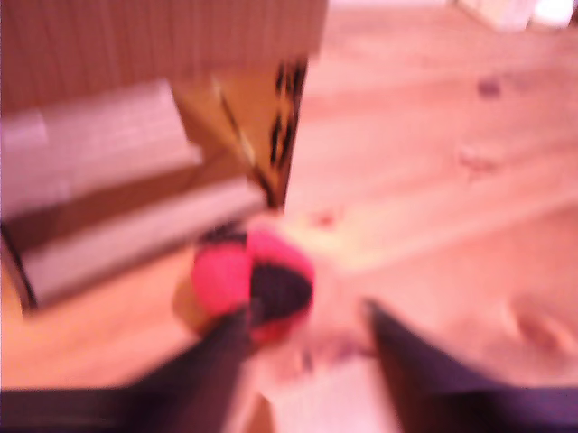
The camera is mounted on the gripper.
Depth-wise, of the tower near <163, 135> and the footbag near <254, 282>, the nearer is the footbag.
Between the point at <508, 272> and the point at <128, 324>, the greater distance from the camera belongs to the point at <508, 272>.
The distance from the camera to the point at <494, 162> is 0.33 m.
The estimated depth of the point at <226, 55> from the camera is 0.16 m.
